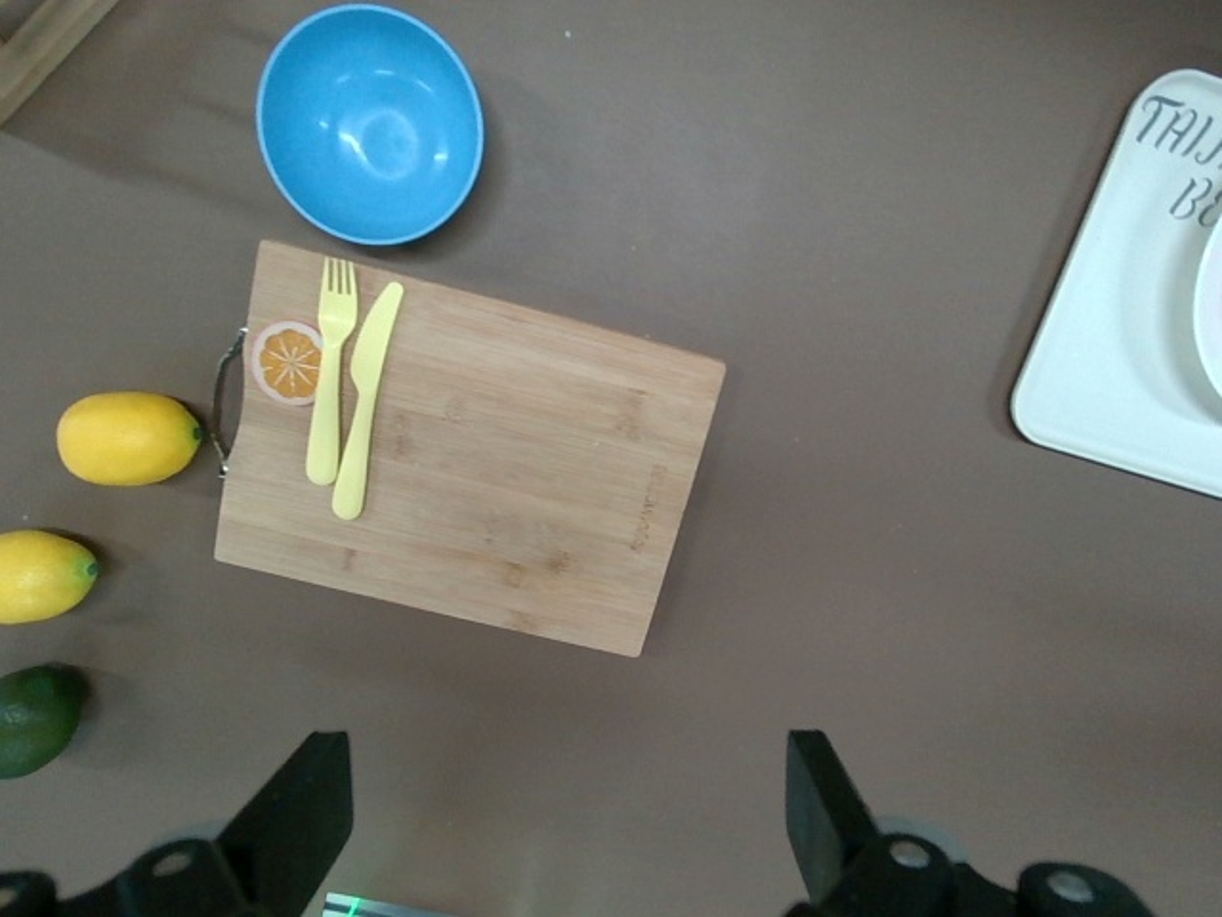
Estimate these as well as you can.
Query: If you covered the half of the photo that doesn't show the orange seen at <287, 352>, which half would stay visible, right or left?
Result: left
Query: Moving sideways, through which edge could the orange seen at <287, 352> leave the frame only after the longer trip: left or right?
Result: right
